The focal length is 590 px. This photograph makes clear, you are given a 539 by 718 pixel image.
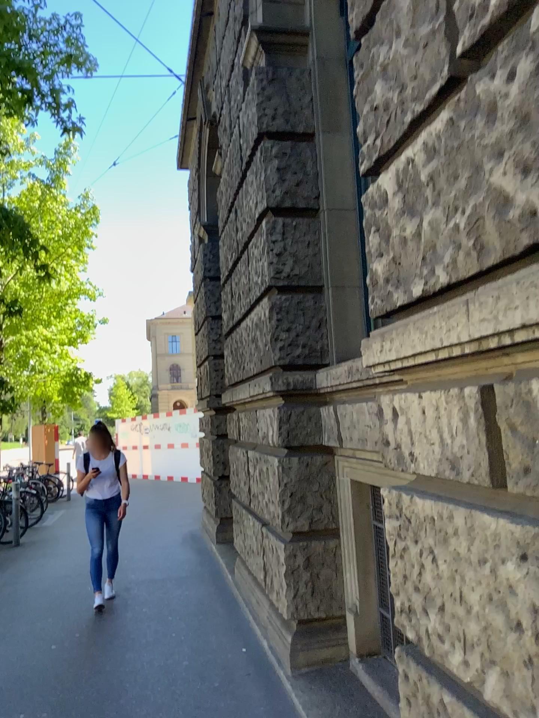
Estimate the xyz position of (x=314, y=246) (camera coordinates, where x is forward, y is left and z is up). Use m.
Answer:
(3.86, -0.28, 0.71)

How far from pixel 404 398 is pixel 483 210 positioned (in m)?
0.67

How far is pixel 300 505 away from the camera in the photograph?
12.0 ft

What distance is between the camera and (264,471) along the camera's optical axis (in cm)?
391

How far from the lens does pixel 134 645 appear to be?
4.22 metres

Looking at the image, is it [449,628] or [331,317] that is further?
[331,317]

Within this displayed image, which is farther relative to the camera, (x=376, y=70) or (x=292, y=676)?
(x=292, y=676)

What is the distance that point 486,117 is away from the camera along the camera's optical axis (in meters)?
1.33

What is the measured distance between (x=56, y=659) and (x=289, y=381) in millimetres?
2489

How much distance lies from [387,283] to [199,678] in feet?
9.47

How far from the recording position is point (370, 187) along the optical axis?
203cm

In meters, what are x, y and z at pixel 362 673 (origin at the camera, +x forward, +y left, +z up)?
(3.18, -0.49, -1.70)

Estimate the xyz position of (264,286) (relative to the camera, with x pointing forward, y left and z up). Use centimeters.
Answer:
(390, 4, 47)

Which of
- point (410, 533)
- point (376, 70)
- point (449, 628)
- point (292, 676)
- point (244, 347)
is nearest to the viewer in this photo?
point (449, 628)

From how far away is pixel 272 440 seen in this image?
3.79m

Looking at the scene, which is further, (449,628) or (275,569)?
(275,569)

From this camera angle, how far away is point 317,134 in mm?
3906

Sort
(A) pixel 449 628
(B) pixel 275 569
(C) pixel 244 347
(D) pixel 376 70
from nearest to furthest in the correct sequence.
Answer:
(A) pixel 449 628, (D) pixel 376 70, (B) pixel 275 569, (C) pixel 244 347

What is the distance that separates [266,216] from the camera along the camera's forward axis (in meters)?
3.88

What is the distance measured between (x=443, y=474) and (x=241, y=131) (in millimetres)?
3529

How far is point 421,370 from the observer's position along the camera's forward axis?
179 centimetres

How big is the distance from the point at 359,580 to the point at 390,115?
2629 mm

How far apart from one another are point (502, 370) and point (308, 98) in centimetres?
305
